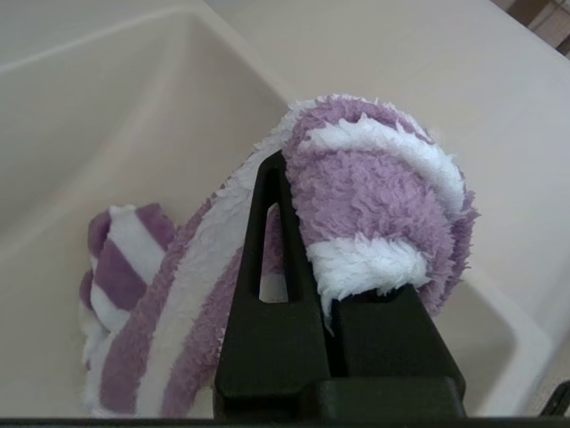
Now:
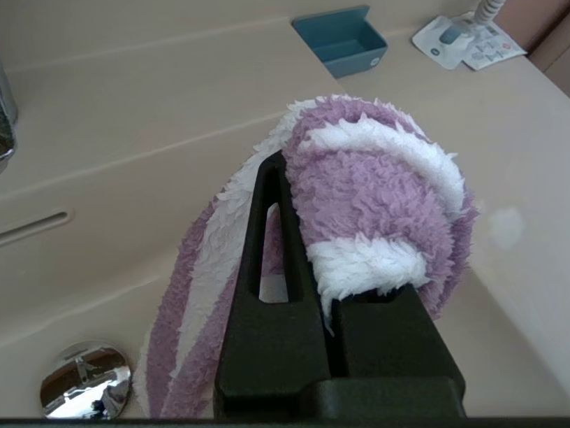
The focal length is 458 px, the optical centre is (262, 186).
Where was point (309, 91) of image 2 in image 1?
[152, 2]
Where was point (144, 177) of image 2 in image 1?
out of view
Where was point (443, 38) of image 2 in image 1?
out of view
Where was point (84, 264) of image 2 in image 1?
out of view
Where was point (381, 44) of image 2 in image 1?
out of view
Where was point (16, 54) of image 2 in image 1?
out of view
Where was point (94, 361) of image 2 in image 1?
out of view
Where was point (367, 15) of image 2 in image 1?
out of view
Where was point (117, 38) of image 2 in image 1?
out of view
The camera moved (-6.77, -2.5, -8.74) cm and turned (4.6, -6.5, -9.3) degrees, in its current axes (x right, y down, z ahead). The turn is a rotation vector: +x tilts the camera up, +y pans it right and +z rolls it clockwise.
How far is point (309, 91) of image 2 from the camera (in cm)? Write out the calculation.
Match in image 1: (152, 2)
Lens distortion: small
With the camera's turn undone = (152, 2) rotated by (-4.6, 6.5, 9.3) degrees = (235, 36)
Shift in x = 235 − 309 = -74 px
Pixels from centre = 235 − 262 = -27 px
Depth = (focal length × move right − pixels from centre × move ahead) / shift = (458 × (-6.77) − (-27) × (-8.74)) / (-74) = (-3100.66 − 235.98) / (-74) = -3336.64 / (-74) = 45.1 cm
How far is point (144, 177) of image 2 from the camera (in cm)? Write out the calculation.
Match in image 1: out of view, so can't triangulate
Depth by eye ≈ 38.1 cm
